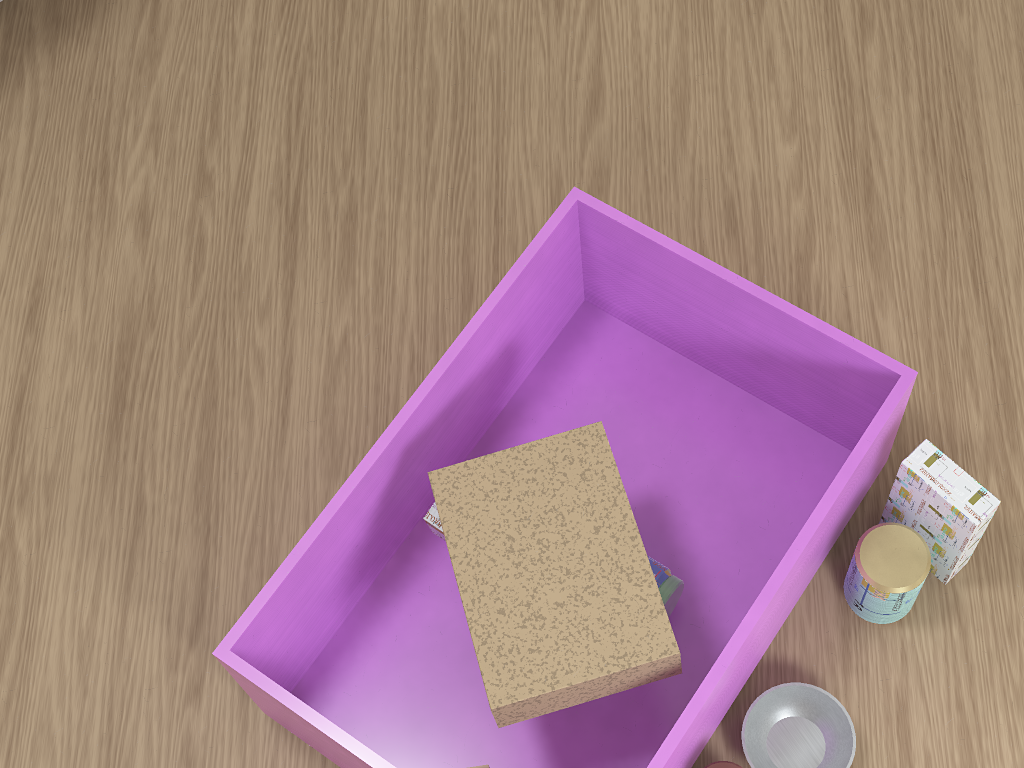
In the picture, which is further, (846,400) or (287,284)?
(287,284)

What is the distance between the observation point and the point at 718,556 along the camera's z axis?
1.689m

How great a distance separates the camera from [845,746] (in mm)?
1573

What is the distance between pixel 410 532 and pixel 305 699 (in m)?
0.211

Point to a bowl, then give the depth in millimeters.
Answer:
(798, 729), 1602 millimeters

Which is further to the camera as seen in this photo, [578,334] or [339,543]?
[578,334]

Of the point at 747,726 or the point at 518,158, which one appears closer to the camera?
the point at 747,726

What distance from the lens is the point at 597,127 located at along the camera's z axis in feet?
6.380

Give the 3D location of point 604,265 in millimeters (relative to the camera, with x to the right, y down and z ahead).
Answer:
(101, -130, 1730)

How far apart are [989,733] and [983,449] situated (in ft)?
1.023

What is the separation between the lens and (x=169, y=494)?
1773 millimetres

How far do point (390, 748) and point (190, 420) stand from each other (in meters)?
0.452

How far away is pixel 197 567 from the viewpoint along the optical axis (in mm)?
1733

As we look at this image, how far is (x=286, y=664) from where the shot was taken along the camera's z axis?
1606 millimetres

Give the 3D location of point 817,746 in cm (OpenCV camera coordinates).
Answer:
(30.8, 36.5, 159.3)

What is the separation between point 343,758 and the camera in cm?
151.3

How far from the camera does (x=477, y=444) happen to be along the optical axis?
176.8 centimetres

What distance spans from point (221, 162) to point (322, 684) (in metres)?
0.684
